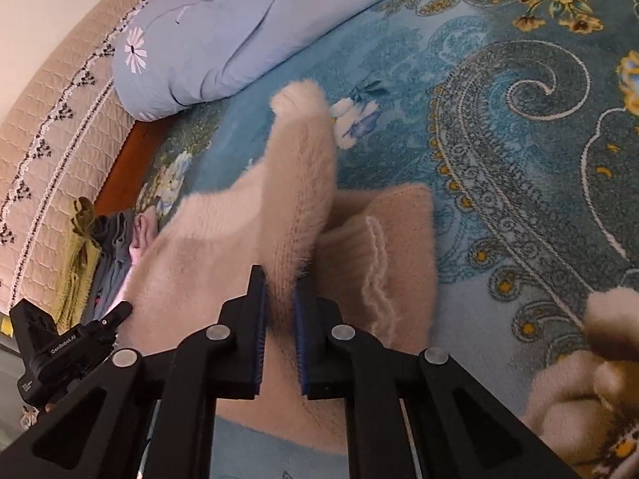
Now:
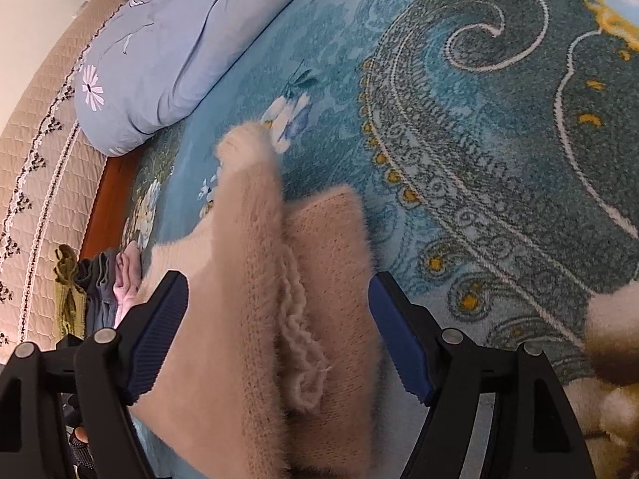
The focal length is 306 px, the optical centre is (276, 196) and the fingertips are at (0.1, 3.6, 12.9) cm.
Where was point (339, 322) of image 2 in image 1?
[409, 286]
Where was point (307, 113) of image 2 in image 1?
[375, 118]
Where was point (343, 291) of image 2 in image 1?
[415, 262]
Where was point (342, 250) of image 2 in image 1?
[418, 230]
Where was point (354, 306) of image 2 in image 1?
[421, 276]
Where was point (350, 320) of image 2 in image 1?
[417, 285]
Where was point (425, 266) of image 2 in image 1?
[473, 257]
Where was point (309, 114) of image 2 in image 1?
[377, 120]
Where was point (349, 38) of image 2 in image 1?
[422, 62]
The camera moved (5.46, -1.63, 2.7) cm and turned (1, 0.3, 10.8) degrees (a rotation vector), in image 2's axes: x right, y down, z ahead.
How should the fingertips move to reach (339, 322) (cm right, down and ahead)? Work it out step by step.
Same point in image 1: (409, 286)
Lens distortion: too large to triangulate
Estimated depth: about 13.3 cm
Right of the camera: about 2.9 cm
Down from the camera: about 5.9 cm
From the fingertips = (right, down, depth) - fingertips = (2.9, 5.9, 13.3) - (0.1, 3.6, 12.9) = (2.8, 2.3, 0.4) cm
Between the fingers? no
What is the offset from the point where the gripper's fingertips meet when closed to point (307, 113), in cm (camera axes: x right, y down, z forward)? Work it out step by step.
Same point in image 1: (375, 118)
Lens distortion: too large to triangulate
Estimated depth: about 26.3 cm
Right of the camera: about 2.7 cm
Down from the camera: about -7.3 cm
From the fingertips = (right, down, depth) - fingertips = (2.7, -7.3, 26.3) - (0.1, 3.6, 12.9) = (2.6, -10.9, 13.4) cm
Between the fingers? no
